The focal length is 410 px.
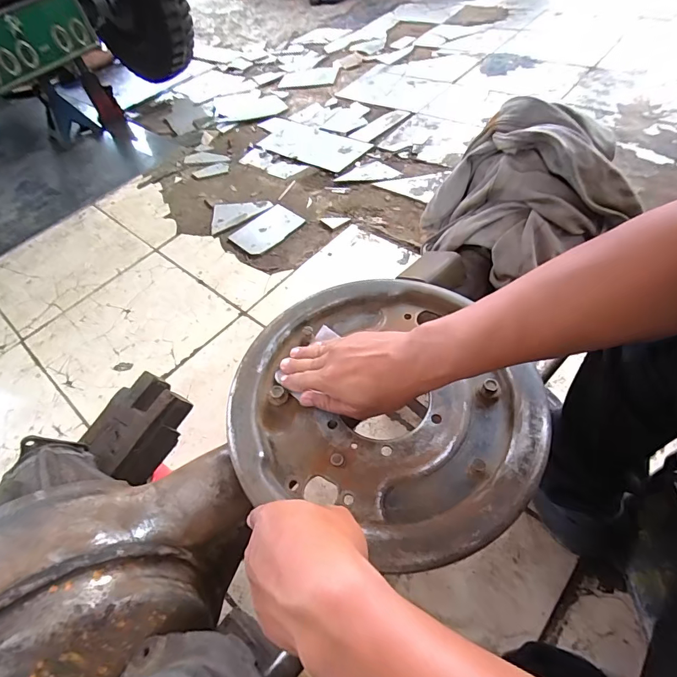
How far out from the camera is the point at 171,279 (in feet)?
3.437

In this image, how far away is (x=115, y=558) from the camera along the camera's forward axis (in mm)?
315

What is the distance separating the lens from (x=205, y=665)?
0.277 meters

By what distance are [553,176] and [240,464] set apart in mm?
472

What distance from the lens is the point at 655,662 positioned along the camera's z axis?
1.328ft

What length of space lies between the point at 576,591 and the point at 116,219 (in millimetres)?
1375

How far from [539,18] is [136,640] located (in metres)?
2.143

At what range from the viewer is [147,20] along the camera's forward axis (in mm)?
1347

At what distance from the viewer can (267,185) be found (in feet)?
4.171

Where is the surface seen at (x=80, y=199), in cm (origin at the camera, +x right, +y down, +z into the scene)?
(-80.2, -43.2, 127.6)

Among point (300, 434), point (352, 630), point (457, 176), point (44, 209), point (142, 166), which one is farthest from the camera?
point (142, 166)

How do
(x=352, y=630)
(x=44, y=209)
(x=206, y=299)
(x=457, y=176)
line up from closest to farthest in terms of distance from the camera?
(x=352, y=630) → (x=457, y=176) → (x=206, y=299) → (x=44, y=209)

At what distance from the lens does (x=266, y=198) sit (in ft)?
3.978

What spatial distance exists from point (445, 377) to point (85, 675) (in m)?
0.336

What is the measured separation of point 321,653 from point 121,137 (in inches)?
68.38

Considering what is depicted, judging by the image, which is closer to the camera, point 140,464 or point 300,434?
point 300,434

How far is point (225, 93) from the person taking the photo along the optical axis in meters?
1.657

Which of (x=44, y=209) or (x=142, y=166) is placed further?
(x=142, y=166)

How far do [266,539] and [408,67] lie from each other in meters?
1.800

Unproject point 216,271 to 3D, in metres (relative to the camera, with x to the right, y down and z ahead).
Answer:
(-0.315, -0.172, 1.054)

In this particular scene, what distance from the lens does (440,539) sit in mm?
320

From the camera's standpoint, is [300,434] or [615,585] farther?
[615,585]

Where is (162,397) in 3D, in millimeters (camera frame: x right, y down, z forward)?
(-251, 84, 583)
